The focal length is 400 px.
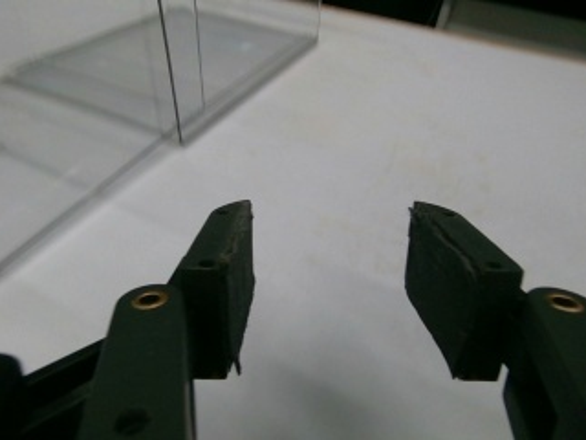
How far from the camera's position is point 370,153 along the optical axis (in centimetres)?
23.2

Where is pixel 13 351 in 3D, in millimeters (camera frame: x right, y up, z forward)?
(-95, -45, 135)

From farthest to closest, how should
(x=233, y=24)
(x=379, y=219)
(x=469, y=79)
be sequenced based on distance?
1. (x=233, y=24)
2. (x=469, y=79)
3. (x=379, y=219)

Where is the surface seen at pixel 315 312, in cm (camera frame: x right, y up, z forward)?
(0.9, -3.6, 15.3)

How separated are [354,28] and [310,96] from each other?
14.9 cm

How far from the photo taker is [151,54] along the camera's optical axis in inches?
12.24

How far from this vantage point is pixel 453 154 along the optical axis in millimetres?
235

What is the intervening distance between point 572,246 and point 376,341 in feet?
0.38

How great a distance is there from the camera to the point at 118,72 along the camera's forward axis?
28.5cm

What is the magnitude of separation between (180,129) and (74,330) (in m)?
0.13

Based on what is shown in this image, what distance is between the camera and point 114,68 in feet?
0.94

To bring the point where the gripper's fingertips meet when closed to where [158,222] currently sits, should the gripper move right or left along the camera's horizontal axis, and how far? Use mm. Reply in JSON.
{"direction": "left", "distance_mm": 71}

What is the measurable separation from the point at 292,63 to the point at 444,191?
0.17 metres

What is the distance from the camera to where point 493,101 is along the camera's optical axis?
0.943 feet

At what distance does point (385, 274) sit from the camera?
0.17m

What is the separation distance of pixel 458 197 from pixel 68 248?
18.8 cm

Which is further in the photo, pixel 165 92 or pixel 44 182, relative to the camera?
pixel 165 92

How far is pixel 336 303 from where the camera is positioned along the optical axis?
0.16 meters

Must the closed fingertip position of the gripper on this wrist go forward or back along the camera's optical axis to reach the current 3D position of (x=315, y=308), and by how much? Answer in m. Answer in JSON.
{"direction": "forward", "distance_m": 0.042}

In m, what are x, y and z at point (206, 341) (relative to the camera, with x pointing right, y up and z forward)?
(-0.016, -0.023, 0.074)

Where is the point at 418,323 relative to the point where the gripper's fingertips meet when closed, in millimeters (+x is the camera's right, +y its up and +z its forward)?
(38, -33, 40)

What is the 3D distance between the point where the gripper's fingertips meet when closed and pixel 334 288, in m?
0.05

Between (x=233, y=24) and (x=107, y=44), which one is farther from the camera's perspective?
(x=233, y=24)

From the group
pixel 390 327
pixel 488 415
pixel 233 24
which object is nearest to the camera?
pixel 488 415

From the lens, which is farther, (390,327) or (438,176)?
(438,176)

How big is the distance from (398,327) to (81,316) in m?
0.12

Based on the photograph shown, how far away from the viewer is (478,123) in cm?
26.3
